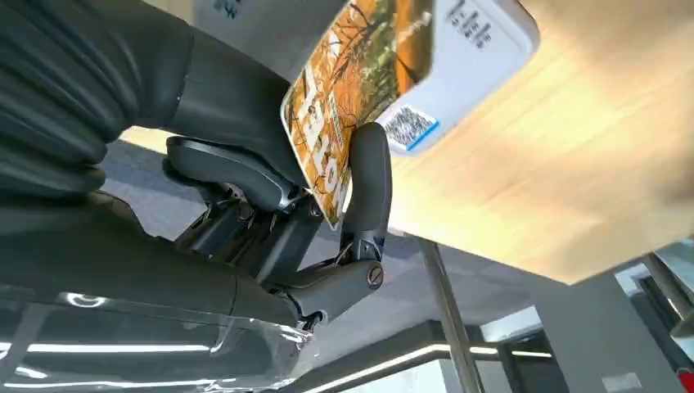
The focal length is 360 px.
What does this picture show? A black robotic hand grips a flat item with a colourful orange, green and white design beside a light wooden surface, with a grey floor and bright strip lights in the background.
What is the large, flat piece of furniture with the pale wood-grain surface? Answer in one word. Table
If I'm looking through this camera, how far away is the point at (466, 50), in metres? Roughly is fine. 0.14m
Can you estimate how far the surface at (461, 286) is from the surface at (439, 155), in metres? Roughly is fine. 2.36m
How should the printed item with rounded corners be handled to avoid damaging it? Hold it gently but securely by its edges, without bending or squeezing it hard.
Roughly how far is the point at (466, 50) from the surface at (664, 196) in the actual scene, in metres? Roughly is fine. 0.32m
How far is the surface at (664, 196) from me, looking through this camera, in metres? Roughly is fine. 0.33m
